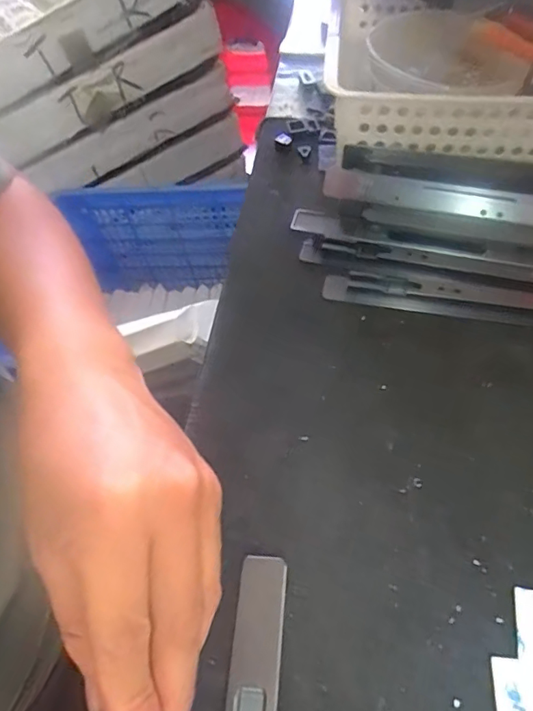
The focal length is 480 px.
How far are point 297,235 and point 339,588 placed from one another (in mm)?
261

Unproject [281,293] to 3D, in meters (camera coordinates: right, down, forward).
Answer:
(0.013, -0.049, 0.375)

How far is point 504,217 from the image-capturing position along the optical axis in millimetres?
357

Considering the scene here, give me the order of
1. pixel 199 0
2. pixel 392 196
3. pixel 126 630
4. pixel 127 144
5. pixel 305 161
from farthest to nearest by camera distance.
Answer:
pixel 127 144 > pixel 199 0 > pixel 305 161 > pixel 392 196 > pixel 126 630

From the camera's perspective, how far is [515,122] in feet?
1.20

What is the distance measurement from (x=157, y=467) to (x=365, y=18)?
1.838ft

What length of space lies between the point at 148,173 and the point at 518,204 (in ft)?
2.73

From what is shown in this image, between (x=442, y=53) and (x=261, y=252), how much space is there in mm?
281

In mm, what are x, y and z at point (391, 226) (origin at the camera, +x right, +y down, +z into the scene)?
(99, -102, 370)

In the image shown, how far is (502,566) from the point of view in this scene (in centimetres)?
26.7

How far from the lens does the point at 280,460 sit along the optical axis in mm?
310

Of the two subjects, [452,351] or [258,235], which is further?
[258,235]

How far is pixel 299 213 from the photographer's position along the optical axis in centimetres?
39.6

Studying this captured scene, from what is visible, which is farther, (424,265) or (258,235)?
(258,235)

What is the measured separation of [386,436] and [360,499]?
0.145ft

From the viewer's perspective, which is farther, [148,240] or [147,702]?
[148,240]

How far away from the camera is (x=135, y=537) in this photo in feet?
0.59

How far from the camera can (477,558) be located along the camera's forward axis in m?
0.27

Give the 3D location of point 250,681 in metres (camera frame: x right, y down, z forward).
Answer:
(-0.007, 0.154, 0.238)

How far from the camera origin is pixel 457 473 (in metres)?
0.30

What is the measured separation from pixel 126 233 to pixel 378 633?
2.504 feet

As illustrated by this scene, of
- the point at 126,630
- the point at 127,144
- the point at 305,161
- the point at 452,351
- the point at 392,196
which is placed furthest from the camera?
the point at 127,144

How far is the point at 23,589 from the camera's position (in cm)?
31.1
